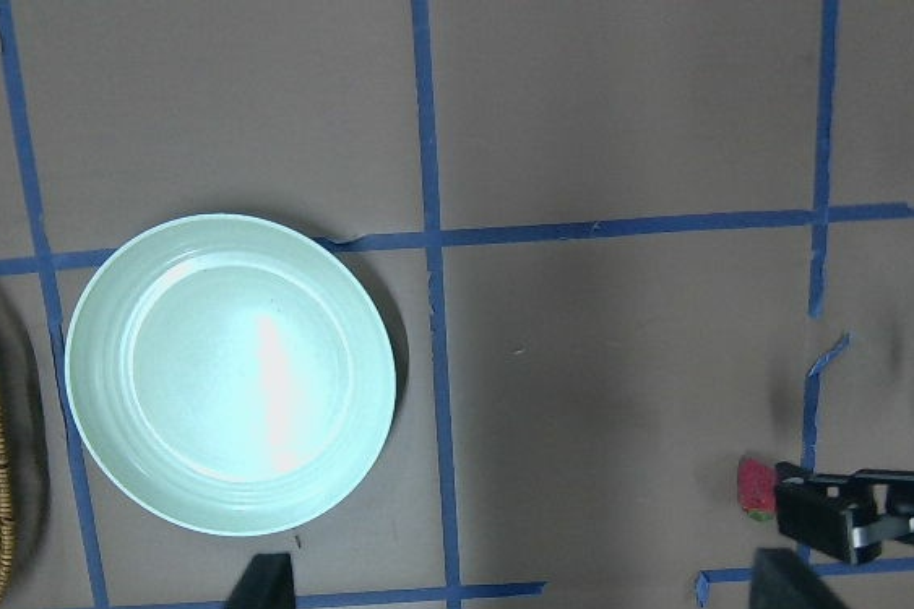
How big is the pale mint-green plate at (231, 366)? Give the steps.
True size: about 19.9 cm
Edges: (111, 256), (348, 493)
Apparent size = sqrt((348 - 111)^2 + (493 - 256)^2) = 335 px
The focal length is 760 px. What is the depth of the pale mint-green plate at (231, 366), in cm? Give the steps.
Depth = focal length * true size / apparent size = 760 * 19.9 / 335 = 45.1 cm
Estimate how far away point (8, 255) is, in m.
0.462
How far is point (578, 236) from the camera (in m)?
0.466
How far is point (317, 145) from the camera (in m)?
0.452
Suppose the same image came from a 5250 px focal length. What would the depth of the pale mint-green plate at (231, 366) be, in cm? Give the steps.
Depth = focal length * true size / apparent size = 5250 * 19.9 / 335 = 311.9 cm
